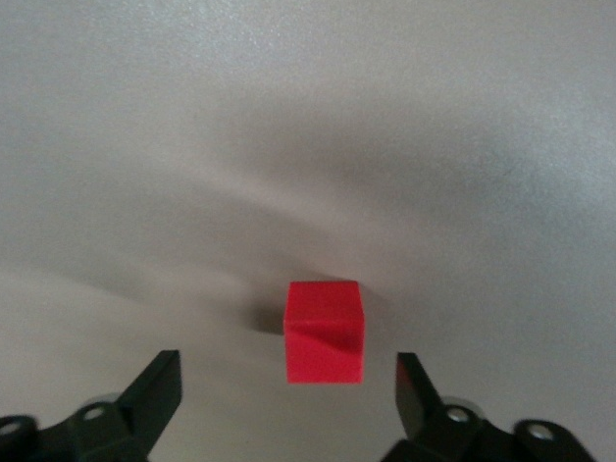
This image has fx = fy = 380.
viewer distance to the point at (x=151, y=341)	0.190 m.
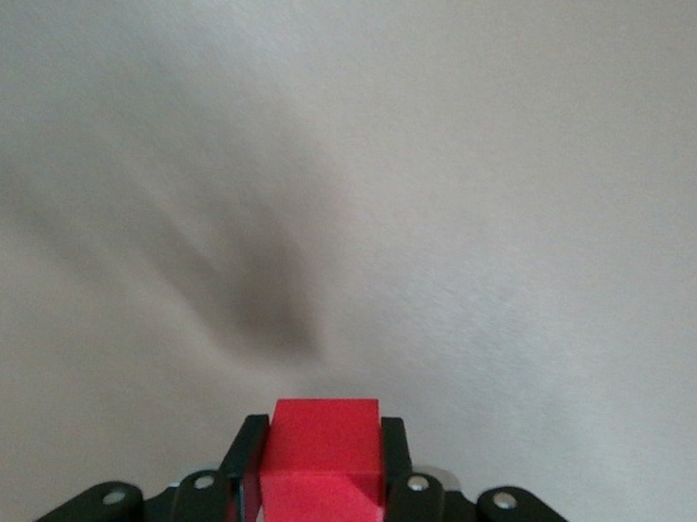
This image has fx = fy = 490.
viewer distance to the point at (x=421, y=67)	0.191 m.
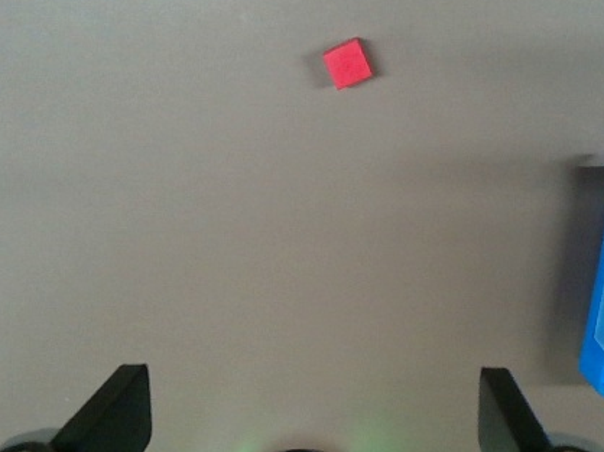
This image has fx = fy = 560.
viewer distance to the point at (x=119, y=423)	0.138 m.
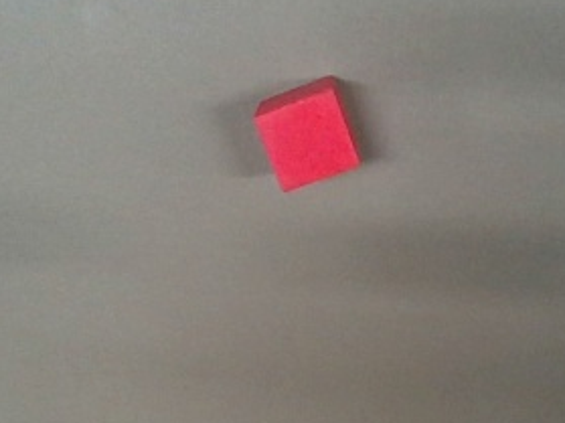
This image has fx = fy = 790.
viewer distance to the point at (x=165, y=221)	0.363 m.
